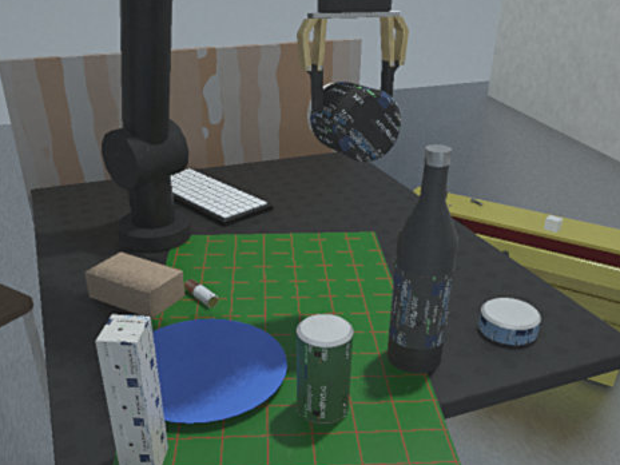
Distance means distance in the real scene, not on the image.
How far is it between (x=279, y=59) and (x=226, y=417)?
1.029 metres

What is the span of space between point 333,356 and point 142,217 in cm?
59.2

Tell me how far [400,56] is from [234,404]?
1.581 feet

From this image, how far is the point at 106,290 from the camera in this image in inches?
39.22

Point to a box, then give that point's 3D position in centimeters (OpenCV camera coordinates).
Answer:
(132, 394), at (-17.9, 16.4, 62.7)

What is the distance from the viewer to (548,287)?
1074mm

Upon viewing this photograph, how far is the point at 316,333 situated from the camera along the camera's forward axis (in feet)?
2.377

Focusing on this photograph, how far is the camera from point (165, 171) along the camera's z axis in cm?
114.9

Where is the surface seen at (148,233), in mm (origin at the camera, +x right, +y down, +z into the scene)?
(-294, 3, 1166)

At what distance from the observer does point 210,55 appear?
1494 millimetres

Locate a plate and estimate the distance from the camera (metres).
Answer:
(215, 369), 0.850 metres

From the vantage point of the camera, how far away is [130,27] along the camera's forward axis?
3.320 ft

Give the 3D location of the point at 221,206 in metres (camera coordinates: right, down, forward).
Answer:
(-0.185, -0.052, 1.331)

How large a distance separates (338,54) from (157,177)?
26.37 inches

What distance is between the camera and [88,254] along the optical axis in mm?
1163

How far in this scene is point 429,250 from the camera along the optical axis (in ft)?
2.549

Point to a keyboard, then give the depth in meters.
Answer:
[215,198], 1.371 meters

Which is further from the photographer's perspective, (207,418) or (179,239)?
(179,239)

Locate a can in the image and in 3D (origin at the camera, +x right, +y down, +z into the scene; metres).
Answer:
[324, 368], at (0.016, 0.156, 0.720)
